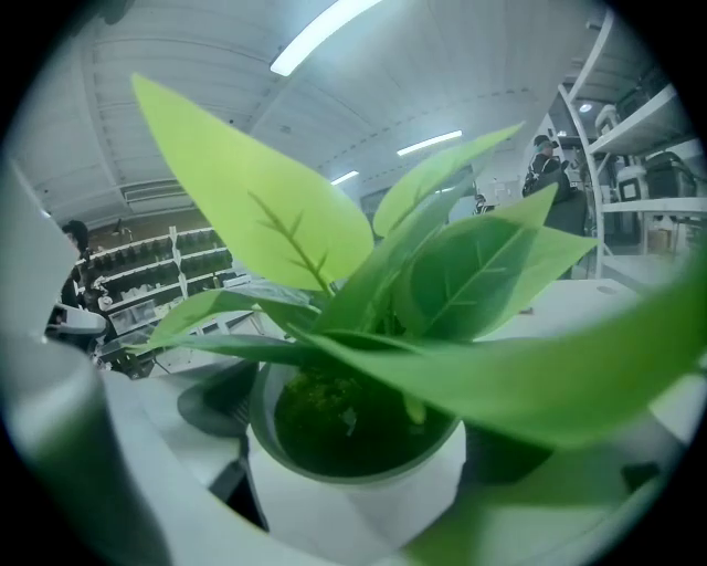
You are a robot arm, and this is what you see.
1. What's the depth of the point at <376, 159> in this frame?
326.8 cm
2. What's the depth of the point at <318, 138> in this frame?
222.6 cm
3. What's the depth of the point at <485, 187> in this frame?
275.4 cm
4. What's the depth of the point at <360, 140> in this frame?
248.7 cm
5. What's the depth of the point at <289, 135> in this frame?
197.6 cm
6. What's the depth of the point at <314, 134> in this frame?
209.2 cm
